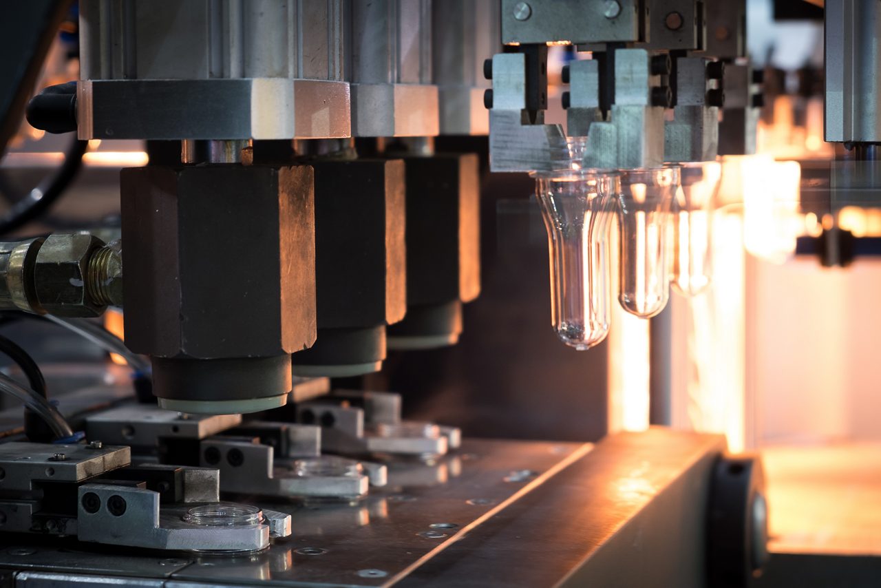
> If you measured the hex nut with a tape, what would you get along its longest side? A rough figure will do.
4 centimeters.
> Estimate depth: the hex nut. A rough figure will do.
103 centimeters.
